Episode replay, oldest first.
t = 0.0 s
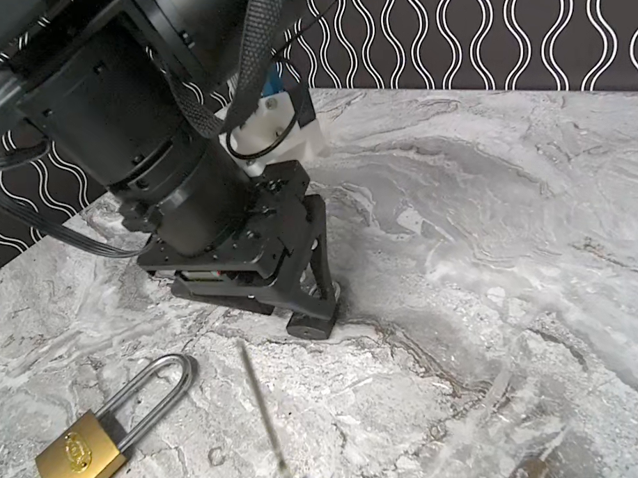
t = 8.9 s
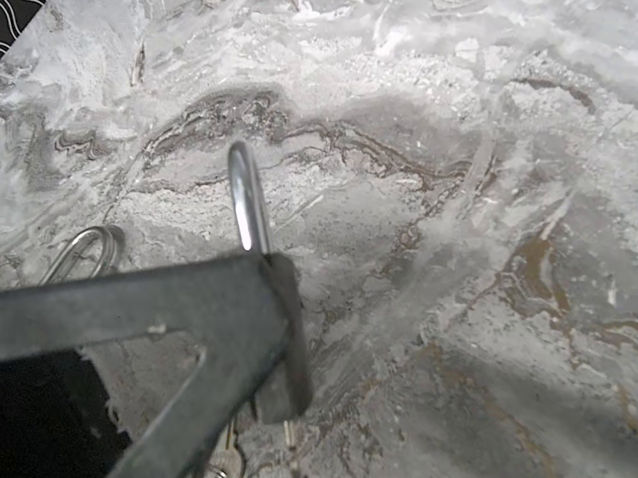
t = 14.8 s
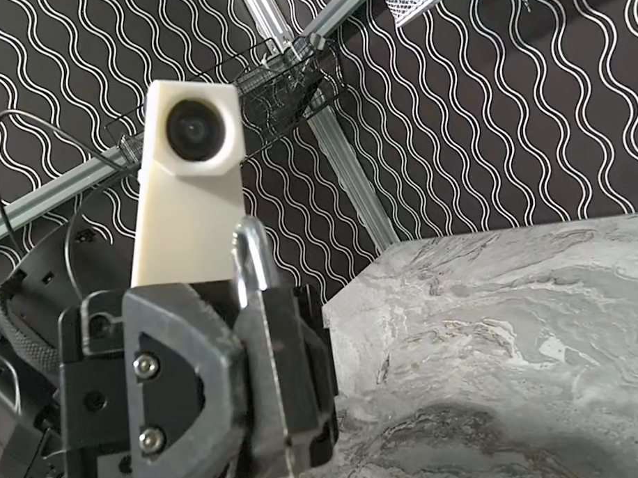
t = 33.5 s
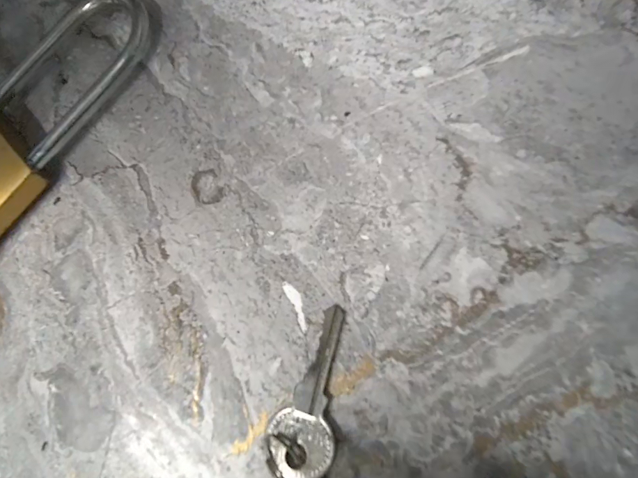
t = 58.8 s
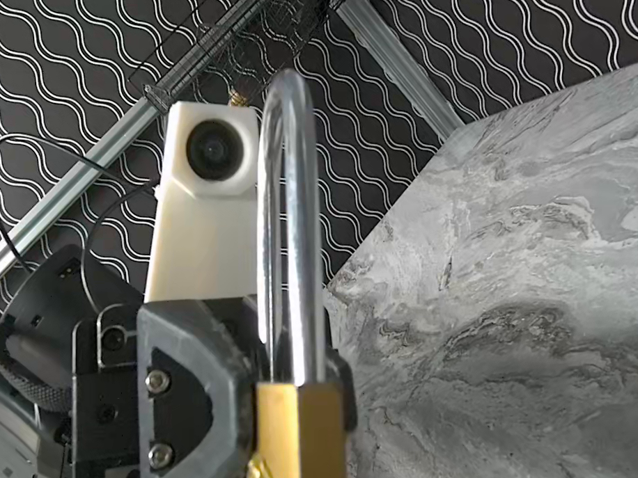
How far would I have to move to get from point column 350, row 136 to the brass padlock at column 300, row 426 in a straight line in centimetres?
about 81.0 centimeters
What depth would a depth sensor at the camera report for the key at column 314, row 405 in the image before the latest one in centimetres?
about 12.6 centimeters
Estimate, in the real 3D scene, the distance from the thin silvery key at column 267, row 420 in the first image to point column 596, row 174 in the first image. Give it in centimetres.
about 30.8 centimeters
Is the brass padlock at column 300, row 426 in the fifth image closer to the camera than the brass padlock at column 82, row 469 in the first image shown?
yes
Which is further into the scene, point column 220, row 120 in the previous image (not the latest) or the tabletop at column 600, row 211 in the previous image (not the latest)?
point column 220, row 120 in the previous image (not the latest)
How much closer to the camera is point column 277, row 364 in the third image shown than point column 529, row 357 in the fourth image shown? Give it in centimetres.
2.7 centimeters
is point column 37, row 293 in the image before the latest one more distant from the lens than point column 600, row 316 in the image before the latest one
yes
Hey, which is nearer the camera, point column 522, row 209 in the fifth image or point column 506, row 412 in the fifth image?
point column 506, row 412 in the fifth image
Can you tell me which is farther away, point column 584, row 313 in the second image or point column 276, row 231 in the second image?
point column 276, row 231 in the second image
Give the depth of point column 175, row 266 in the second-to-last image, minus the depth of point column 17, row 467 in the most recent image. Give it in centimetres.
-23.6 centimeters
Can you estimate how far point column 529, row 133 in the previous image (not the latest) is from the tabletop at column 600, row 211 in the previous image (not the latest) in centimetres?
about 2.7 centimeters
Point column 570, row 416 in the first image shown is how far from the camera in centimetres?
about 24.4 centimeters
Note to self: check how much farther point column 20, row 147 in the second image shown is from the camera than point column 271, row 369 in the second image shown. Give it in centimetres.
about 33.6 centimeters
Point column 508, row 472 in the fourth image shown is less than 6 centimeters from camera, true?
no
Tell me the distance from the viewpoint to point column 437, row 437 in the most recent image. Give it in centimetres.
about 34.5 centimeters
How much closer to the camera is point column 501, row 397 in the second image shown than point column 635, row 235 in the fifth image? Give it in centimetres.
18.5 centimeters
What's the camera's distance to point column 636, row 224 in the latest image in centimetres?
about 34.9 centimeters
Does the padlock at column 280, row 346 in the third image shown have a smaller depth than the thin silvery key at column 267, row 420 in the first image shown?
yes
